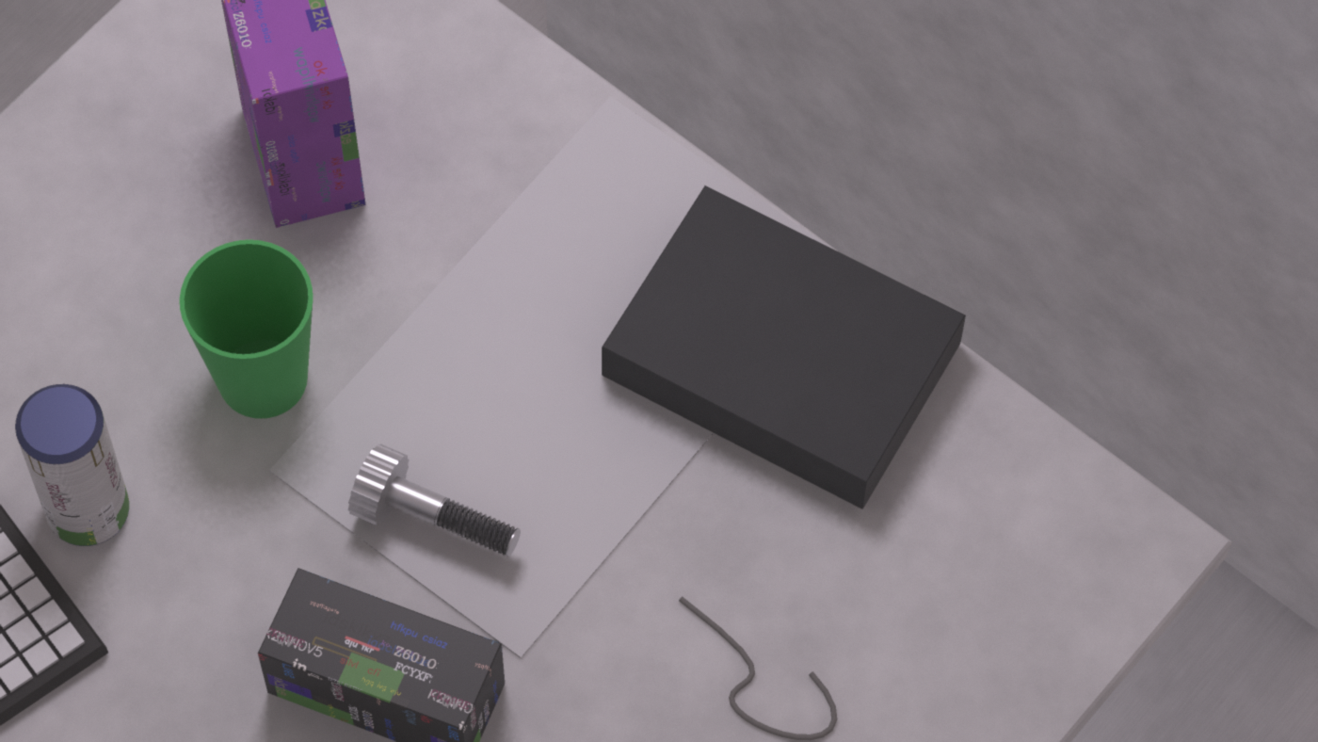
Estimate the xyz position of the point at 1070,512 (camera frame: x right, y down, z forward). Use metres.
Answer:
(0.261, 0.090, 2.301)

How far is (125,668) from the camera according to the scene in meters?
2.25

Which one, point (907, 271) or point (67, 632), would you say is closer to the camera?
point (67, 632)

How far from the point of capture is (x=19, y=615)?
2.25m

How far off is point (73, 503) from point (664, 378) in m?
0.38

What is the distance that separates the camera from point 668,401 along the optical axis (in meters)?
2.32

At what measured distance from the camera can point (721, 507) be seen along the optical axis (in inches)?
90.59

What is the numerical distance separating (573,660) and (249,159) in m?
0.42

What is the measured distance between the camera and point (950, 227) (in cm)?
289.2

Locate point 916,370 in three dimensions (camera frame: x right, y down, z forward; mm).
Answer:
(163, 0, 2294)

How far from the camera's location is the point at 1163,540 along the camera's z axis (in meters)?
2.29

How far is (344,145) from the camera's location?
91.16 inches

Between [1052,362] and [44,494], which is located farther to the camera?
[1052,362]

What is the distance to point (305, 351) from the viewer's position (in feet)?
7.45

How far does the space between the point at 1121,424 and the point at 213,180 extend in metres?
0.88

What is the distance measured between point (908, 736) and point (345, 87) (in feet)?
1.75

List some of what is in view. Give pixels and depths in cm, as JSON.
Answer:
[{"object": "can", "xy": [72, 464], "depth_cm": 217.3}]

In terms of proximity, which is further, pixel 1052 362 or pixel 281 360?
pixel 1052 362
